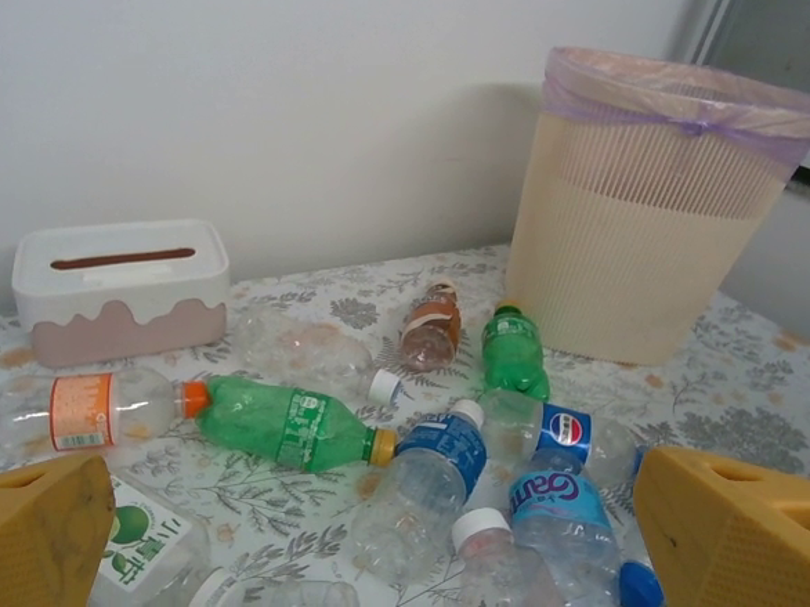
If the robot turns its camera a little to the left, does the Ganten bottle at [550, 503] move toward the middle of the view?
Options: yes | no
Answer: no
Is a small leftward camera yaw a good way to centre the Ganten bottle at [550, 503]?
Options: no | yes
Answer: no
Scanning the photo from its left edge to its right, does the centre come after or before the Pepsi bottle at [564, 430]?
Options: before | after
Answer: before
